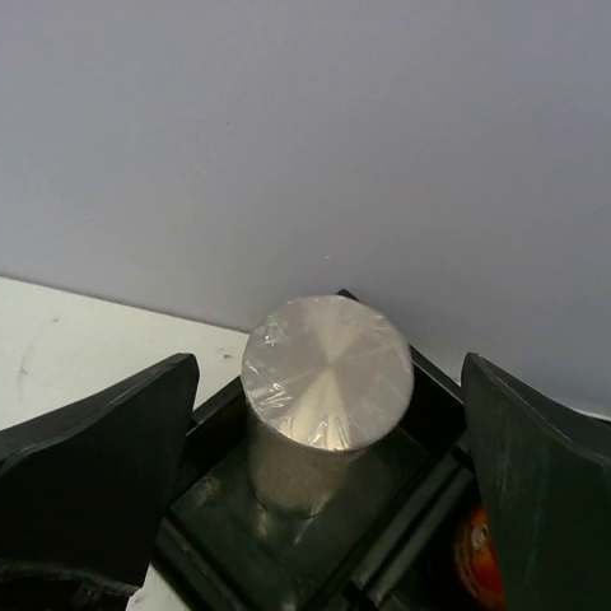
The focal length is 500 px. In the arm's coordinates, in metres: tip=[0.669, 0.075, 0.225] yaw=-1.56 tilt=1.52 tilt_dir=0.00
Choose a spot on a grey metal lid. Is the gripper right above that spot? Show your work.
Grey metal lid: pixel (327, 372)
Spot straight below the gripper: (315, 416)
Offset right in the picture ≈ 0.003 m
Offset up in the picture ≈ 0.018 m
Picture right, in the arm's axes = (cos(yaw), sin(yaw)) = (cos(-1.56), sin(-1.56)) = (0.011, -1.000)
Picture up, in the arm's axes = (-sin(yaw), cos(yaw)) = (1.000, 0.011)
Move = offset right × picture right + offset up × picture up = 0.003 × (0.011, -1.000) + 0.018 × (1.000, 0.011) = (0.018, -0.003) m
Goal = tip + move = (0.669, 0.075) + (0.018, -0.003) = (0.687, 0.072) m
Distance to move = √(0.018² + (-0.003)²) = 0.018 m
Lined up (within 0.02 m)? 0.018 < 0.02, so yes
